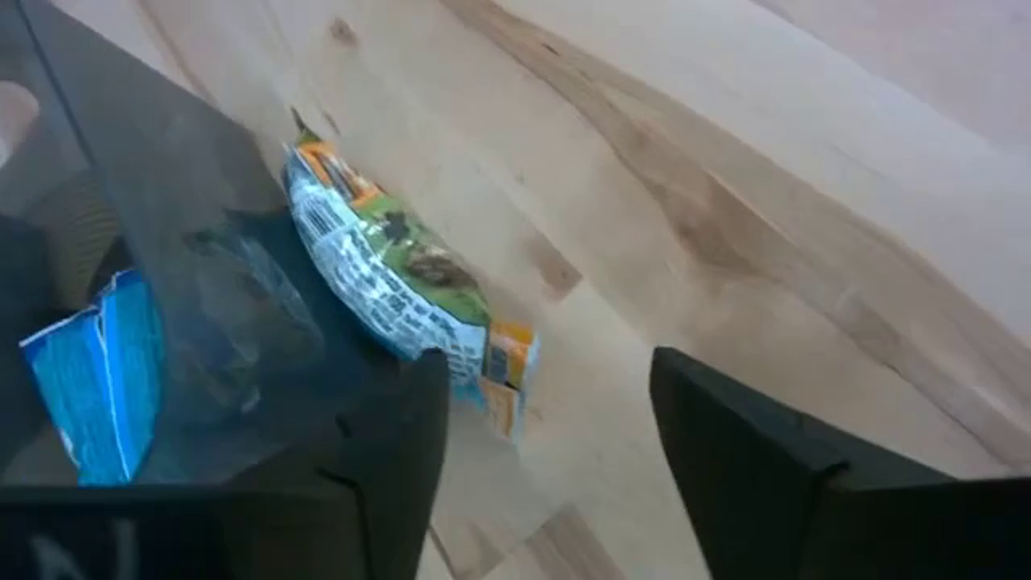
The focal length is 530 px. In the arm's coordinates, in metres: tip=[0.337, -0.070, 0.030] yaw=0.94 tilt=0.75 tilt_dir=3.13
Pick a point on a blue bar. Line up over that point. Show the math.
Blue bar: at (89, 379)
Going straight down, the gripper lands at: (618, 384)
Gap right in the image ≈ -0.192 m
Gap up in the image ≈ 0.003 m
Image right, in the arm's axes = (cos(yaw), sin(yaw)) = (cos(0.94), sin(0.94)) = (0.590, 0.808)
Image up, in the arm's axes = (-sin(yaw), cos(yaw)) = (-0.808, 0.590)
Move = gap right × image right + gap up × image up = -0.192 × (0.590, 0.808) + 0.003 × (-0.808, 0.590) = (-0.116, -0.153) m
Target = tip + move = (0.337, -0.070) + (-0.116, -0.153) = (0.221, -0.223) m
Length of the move = √((-0.116)² + (-0.153)²) = 0.192 m
Lined up before the move (within 0.02 m)? 0.192 ≥ 0.02, so no
